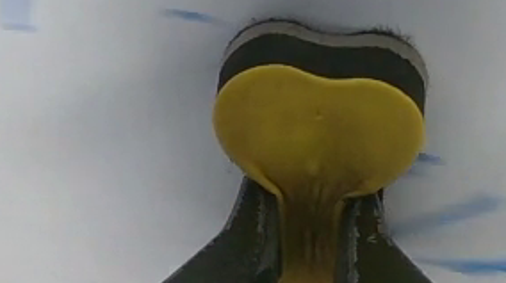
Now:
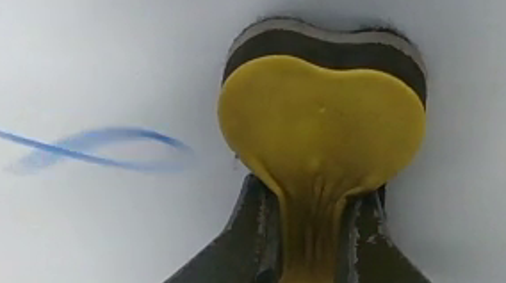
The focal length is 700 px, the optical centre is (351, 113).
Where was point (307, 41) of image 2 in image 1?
moved
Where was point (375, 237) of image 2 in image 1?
on the gripper
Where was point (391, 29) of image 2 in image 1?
moved
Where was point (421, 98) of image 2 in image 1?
moved
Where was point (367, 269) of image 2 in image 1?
on the gripper
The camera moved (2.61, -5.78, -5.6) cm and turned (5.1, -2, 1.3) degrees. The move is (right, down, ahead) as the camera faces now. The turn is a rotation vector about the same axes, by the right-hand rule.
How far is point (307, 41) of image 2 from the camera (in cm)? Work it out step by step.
Match in image 1: it moved, so can't triangulate
Depth by eye ≈ 12.3 cm
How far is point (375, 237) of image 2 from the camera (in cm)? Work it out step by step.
Match in image 1: it moves with the camera, so can't triangulate
Depth by eye ≈ 11.0 cm
